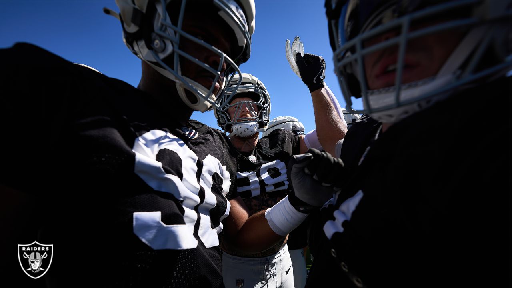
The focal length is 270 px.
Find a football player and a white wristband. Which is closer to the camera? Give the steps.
Football player: at (265, 177), depth ≈ 109.9 cm
White wristband: at (283, 217), depth ≈ 78.8 cm
Depths: 78.8 < 109.9
Answer: white wristband
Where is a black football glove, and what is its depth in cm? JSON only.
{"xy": [313, 179], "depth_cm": 67.3}
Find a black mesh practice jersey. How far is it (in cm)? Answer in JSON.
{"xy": [268, 176], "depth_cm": 110.7}
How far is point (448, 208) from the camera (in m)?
0.383
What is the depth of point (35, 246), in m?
0.490
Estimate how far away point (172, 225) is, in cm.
55.6
